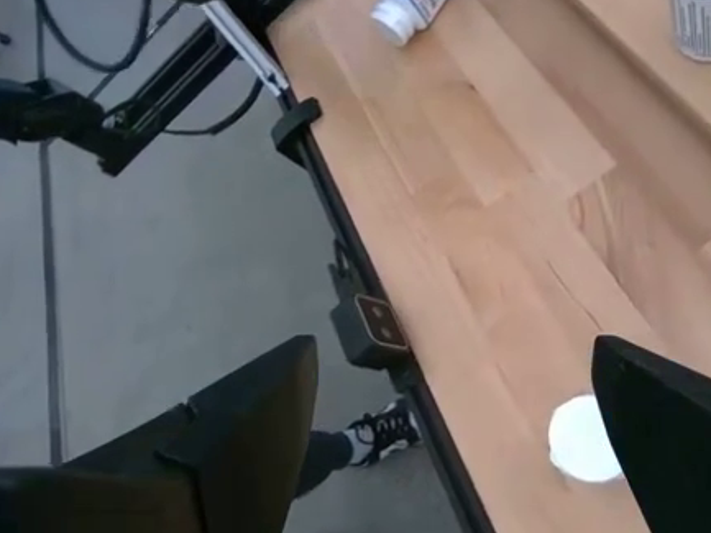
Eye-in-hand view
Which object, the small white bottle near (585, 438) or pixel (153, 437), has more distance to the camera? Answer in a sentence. Measured from the camera, the farther of the small white bottle near (585, 438) and pixel (153, 437) is the small white bottle near (585, 438).
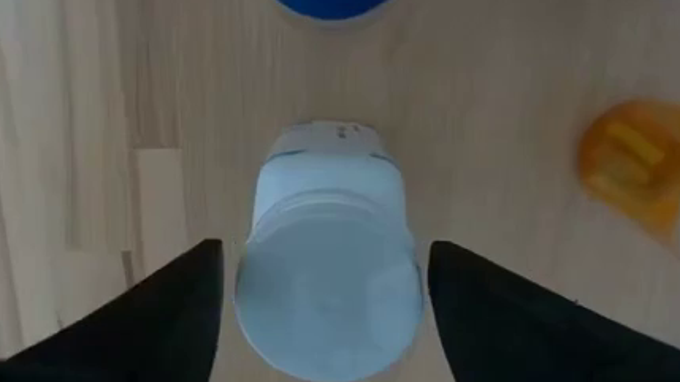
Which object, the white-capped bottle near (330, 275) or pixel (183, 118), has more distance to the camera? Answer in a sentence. Measured from the camera, the farther of the white-capped bottle near (330, 275) and pixel (183, 118) is pixel (183, 118).
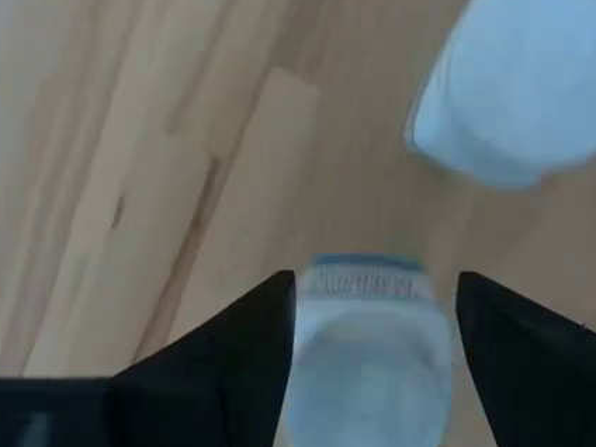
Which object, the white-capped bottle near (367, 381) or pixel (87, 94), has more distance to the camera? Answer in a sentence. Measured from the camera, the farther of the white-capped bottle near (367, 381) and pixel (87, 94) is pixel (87, 94).
